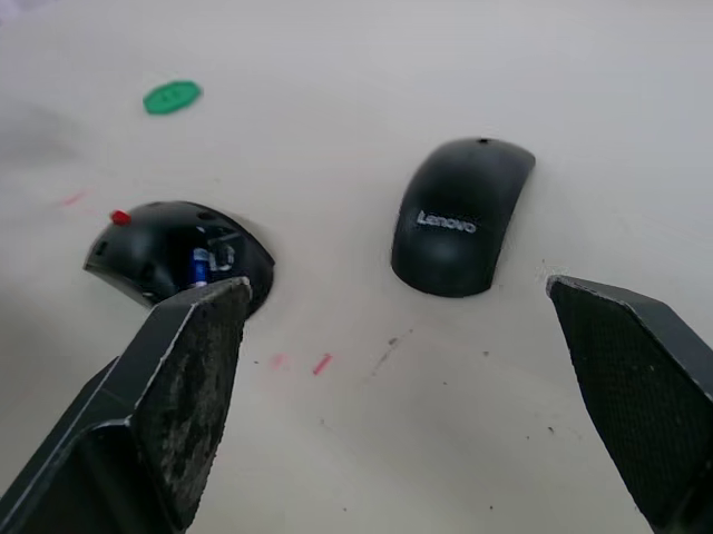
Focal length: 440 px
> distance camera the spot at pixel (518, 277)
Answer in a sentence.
The spot at pixel (518, 277) sits about 20.1 cm away.
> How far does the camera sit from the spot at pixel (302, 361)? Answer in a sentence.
I'd say 18.7 cm.
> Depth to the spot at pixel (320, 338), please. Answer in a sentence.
It's about 19.3 cm away.
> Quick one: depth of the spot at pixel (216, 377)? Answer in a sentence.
The camera is 7.8 cm from the spot at pixel (216, 377).
